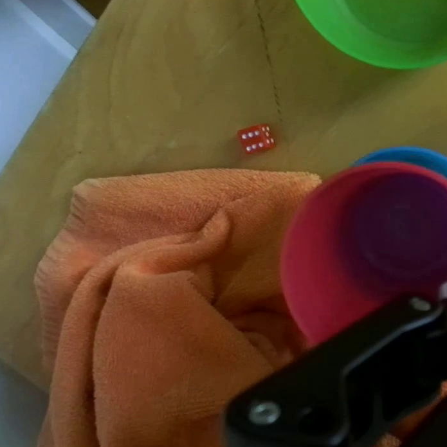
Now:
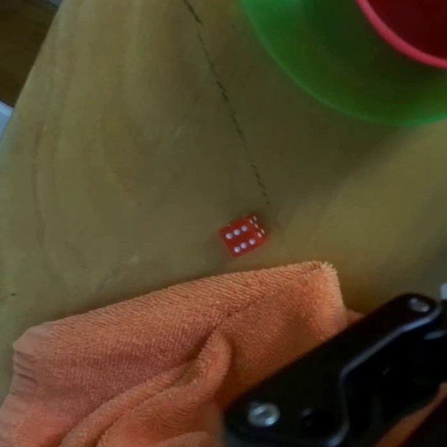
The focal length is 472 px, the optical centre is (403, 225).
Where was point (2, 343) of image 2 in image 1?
[66, 187]
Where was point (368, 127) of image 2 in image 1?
[369, 72]
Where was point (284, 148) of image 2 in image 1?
[300, 76]
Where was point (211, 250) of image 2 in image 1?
[231, 147]
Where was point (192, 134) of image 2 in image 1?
[232, 52]
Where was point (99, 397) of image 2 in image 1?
[127, 245]
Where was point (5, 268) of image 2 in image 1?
[78, 130]
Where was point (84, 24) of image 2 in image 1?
out of view
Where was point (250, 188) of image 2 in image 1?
[269, 104]
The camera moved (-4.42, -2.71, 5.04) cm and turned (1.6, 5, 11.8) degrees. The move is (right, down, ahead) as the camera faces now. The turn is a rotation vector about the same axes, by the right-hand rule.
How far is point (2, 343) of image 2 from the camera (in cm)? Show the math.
Match in image 1: (66, 187)
Lens distortion: small
Without the rotation = (66, 187) rotated by (-1.6, -5, -11.8) degrees = (0, 277)
Parallax in y = 277 − 343 = -66 px
Pixels from centre = 277 − 225 = 52 px
Depth = (focal length × move down − pixels from centre × move ahead) ÷ parallax = (472 × (-2.71) − 52 × 5.04) ÷ (-66) = (-1279.12 − 262.08) ÷ (-66) = -1541.2 ÷ (-66) = 23.4 cm
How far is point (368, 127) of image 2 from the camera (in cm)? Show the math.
Match in image 1: (369, 72)
Lens distortion: small
Without the rotation = (369, 72) rotated by (-1.6, -5, -11.8) degrees = (298, 99)
Parallax in x = 298 − 368 = -70 px
Pixels from centre = 298 − 403 = -105 px
Depth = (focal length × move right − pixels from centre × move ahead) ÷ parallax = (472 × (-4.42) − (-105) × 5.04) ÷ (-70) = (-2086.24 − (-529.2)) ÷ (-70) = -1557.04 ÷ (-70) = 22.2 cm
